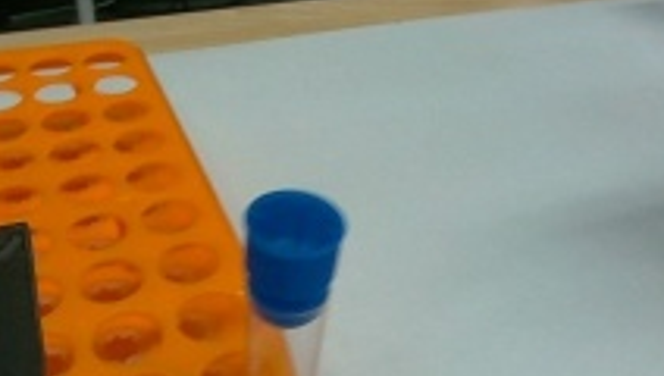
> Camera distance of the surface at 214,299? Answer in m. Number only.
0.189
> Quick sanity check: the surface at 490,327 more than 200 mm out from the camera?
yes
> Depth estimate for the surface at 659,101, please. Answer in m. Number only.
0.418
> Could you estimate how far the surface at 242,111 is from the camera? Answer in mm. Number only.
363
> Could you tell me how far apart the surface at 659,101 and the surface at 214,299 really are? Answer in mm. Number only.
335
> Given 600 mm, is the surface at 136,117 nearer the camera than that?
yes
